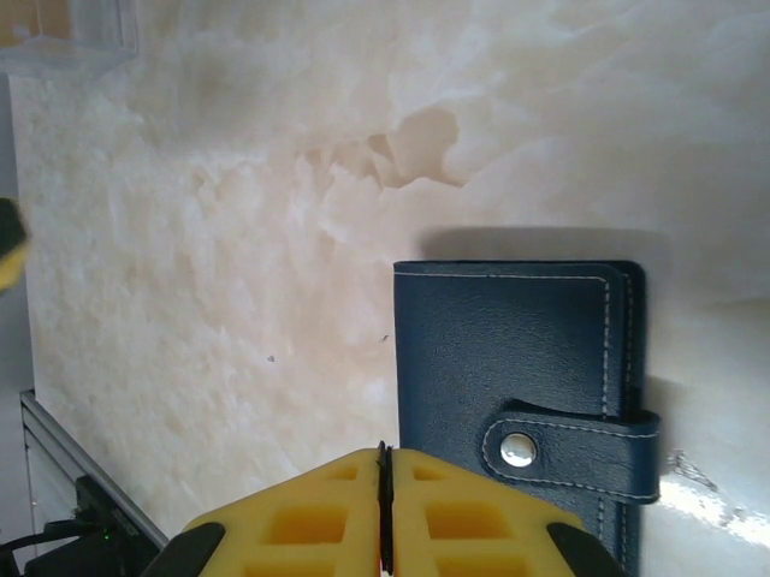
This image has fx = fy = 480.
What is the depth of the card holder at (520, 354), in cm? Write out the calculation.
Physical span: about 7.9 cm
Opposite edges: (400, 418), (657, 418)
Span in pixels = 657 - 400 = 257 px
Distance = focal length * physical span / span in pixels = 480 * 7.9 / 257 = 14.8 cm
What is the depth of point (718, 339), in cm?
11.7
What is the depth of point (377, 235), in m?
0.185
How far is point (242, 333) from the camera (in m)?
0.253
